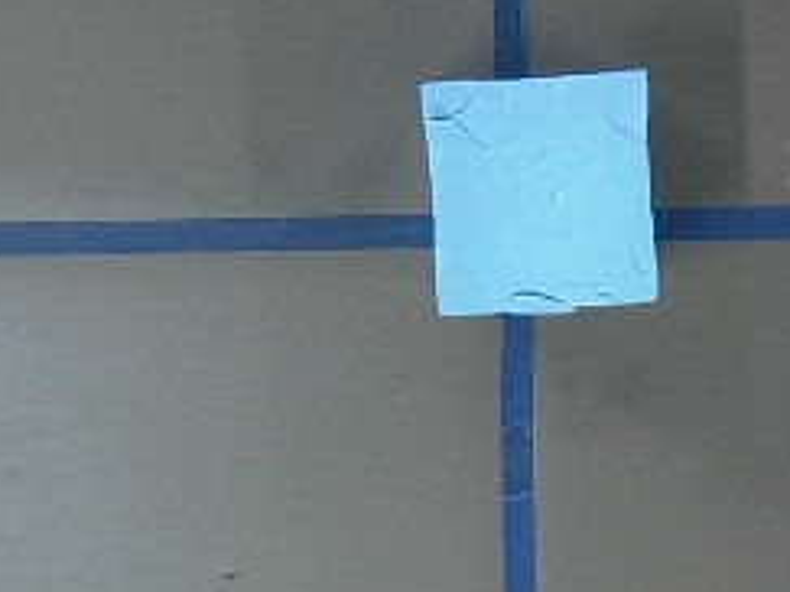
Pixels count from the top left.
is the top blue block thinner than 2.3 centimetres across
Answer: no
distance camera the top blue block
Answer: 39.4 centimetres
